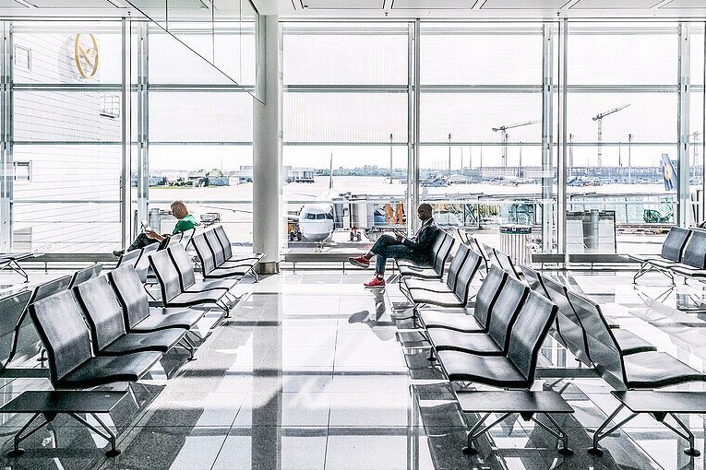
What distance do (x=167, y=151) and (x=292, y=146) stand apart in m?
2.04

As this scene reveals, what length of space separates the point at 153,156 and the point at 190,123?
2.67 ft

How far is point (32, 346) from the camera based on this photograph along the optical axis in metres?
3.96

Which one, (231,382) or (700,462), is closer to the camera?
(700,462)

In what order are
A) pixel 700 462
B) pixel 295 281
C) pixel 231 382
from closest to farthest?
pixel 700 462
pixel 231 382
pixel 295 281

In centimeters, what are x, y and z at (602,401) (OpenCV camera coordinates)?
(171, 114, 406)

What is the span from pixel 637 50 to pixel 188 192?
25.5 ft

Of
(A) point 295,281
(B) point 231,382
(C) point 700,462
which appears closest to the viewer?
(C) point 700,462

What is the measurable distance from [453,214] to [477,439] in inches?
259

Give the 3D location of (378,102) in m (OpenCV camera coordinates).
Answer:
(0.42, -2.14, 9.39)

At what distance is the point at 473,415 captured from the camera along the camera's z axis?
12.7 ft

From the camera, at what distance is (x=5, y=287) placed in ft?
26.9

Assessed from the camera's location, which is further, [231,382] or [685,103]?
[685,103]

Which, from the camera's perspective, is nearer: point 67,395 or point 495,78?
point 67,395

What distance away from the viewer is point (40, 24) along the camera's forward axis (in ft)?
30.6

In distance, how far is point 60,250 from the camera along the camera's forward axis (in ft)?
32.2

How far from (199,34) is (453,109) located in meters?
5.21

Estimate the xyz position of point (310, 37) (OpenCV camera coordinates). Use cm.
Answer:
(-69, -321, 937)

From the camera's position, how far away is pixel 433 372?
465 centimetres

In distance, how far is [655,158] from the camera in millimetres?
9678

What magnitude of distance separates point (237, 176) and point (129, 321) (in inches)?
213

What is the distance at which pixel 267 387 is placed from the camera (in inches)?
171

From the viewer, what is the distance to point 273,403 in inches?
160
